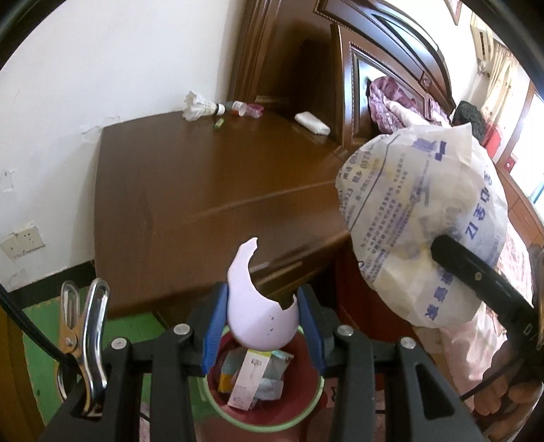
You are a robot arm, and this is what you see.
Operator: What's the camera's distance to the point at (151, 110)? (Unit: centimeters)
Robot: 35.9 cm
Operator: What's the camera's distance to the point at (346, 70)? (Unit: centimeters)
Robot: 37.0 cm
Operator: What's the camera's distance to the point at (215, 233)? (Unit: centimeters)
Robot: 19.5 cm
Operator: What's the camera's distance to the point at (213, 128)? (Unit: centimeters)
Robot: 35.5 cm
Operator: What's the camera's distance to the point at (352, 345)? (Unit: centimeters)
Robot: 6.6 cm
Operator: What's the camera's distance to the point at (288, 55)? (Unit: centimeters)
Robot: 40.4 cm
